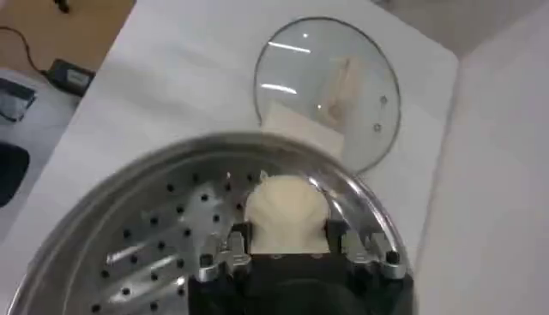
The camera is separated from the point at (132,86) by 41.1 centimetres.
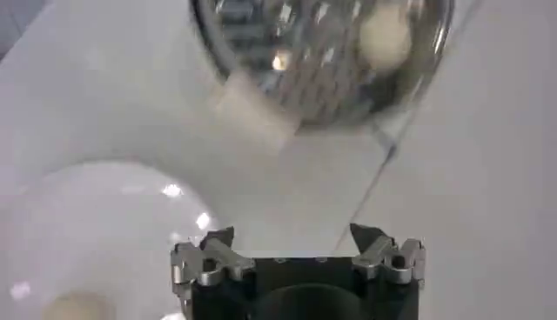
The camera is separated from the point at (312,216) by 53.5 centimetres.
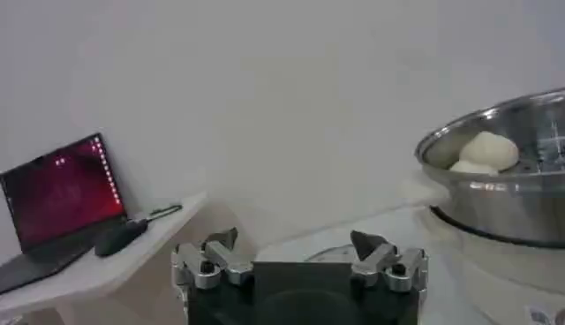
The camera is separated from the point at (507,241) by 27.4 centimetres.
